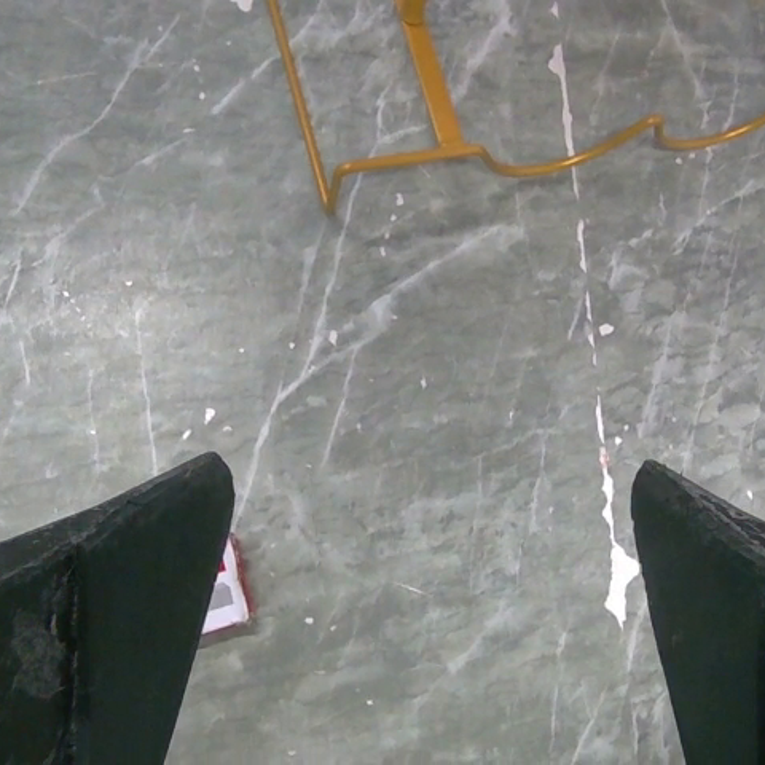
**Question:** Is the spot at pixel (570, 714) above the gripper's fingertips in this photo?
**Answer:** no

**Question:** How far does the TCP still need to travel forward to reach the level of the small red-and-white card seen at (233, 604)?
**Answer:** about 2.6 cm

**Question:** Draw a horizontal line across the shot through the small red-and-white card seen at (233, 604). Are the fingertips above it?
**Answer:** yes

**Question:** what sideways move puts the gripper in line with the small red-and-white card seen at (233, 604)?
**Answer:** 8.6 cm to the left

